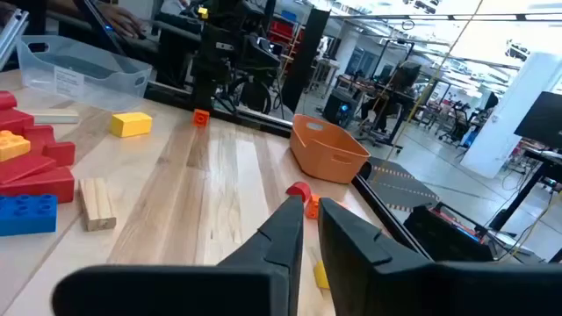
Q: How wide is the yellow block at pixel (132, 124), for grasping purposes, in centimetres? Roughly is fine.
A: 4 cm
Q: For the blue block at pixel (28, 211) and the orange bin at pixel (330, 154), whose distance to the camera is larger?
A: the orange bin
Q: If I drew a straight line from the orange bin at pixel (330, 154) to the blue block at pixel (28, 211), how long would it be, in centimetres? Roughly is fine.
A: 45 cm
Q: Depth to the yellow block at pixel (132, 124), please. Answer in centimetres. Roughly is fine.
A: 47 cm
